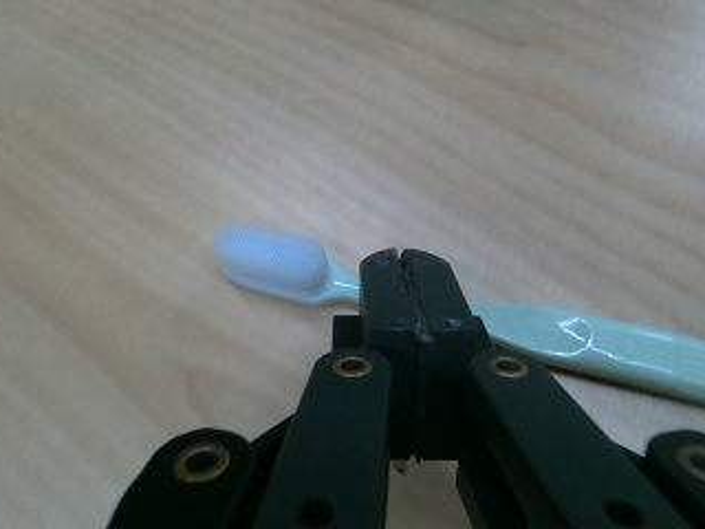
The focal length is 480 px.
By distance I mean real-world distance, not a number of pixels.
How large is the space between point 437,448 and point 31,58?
0.17 meters

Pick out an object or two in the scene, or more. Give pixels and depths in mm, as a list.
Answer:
- pale green toothbrush (655,364): 92 mm

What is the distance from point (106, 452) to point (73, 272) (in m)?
0.05

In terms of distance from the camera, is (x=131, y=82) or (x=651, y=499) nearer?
(x=651, y=499)

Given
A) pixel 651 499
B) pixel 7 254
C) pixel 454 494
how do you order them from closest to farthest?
1. pixel 651 499
2. pixel 454 494
3. pixel 7 254

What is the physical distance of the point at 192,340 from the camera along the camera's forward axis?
11.5 cm

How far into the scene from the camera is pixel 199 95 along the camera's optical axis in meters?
0.14

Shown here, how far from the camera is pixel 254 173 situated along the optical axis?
0.13m

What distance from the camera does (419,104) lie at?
13.3cm

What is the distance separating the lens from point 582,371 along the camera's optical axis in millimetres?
85

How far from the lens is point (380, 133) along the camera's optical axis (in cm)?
13.1

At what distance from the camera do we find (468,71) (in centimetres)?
13.6

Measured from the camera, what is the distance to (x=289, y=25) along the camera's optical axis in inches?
5.91

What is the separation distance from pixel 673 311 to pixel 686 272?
1.1cm

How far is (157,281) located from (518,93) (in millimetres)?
109

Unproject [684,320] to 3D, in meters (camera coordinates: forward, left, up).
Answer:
(0.104, -0.073, -0.012)

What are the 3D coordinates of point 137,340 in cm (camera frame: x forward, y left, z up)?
(11.7, 5.2, -1.8)

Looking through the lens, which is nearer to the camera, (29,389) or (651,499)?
(651,499)
